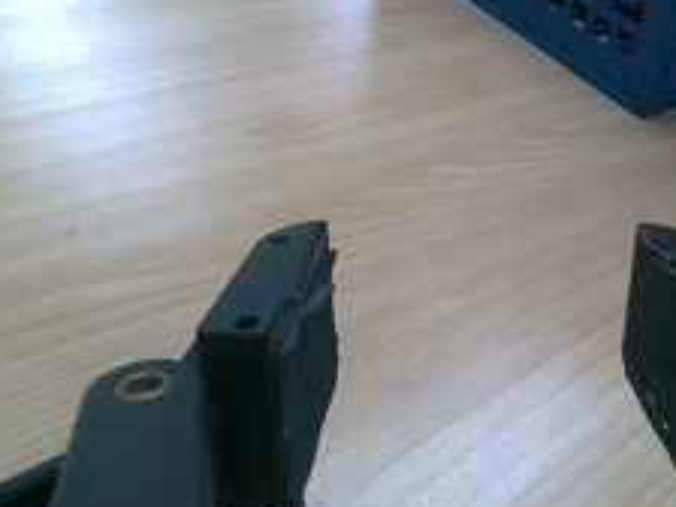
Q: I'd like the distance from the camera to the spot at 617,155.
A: about 0.311 meters
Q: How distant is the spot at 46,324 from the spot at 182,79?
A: about 0.149 meters
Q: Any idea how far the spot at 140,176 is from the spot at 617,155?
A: about 0.218 meters
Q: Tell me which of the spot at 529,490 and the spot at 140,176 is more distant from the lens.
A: the spot at 140,176
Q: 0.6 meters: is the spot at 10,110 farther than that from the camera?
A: nope
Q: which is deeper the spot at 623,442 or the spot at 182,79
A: the spot at 182,79
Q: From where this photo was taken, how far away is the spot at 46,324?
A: about 0.215 meters
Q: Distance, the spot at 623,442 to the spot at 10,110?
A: about 0.269 meters
